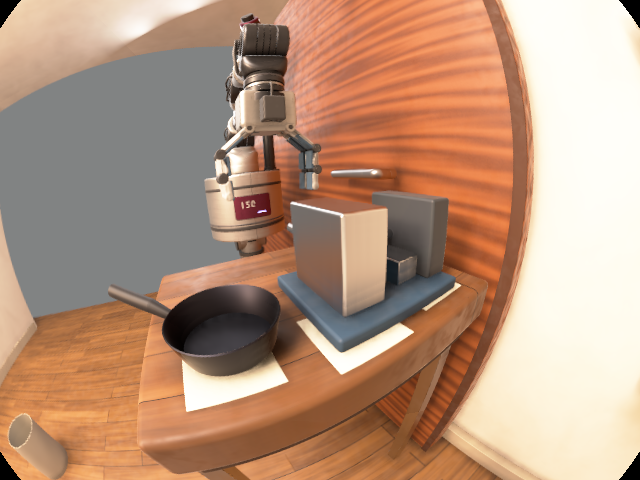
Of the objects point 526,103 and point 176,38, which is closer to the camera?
point 526,103

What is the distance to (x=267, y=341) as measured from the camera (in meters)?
0.221

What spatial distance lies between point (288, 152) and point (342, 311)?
3.656ft

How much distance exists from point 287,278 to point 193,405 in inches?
9.96

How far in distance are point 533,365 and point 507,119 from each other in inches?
25.70

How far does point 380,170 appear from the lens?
0.549 m

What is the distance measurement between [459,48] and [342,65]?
458 millimetres

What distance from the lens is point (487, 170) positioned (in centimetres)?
36.9

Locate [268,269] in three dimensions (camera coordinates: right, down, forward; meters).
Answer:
(-0.109, 0.062, 0.478)

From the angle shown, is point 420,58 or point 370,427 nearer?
point 420,58

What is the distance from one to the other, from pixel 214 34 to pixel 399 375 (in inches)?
98.70

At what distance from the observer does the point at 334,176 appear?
0.704 metres

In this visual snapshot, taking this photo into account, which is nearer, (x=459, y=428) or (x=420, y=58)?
(x=420, y=58)

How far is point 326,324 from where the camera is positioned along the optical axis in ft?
0.854

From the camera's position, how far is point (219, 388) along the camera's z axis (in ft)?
0.608

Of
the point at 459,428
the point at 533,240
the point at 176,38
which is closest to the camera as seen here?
the point at 533,240

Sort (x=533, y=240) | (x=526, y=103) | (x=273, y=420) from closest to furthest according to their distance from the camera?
(x=273, y=420), (x=526, y=103), (x=533, y=240)

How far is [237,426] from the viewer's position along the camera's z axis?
0.485 ft

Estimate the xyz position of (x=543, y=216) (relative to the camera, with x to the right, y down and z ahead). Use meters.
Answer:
(0.534, -0.056, 0.366)

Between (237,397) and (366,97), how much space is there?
77.1 centimetres

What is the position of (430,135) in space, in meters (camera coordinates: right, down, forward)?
(0.264, -0.249, 0.470)

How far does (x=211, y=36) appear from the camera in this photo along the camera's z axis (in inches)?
53.00

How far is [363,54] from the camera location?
1.842 feet
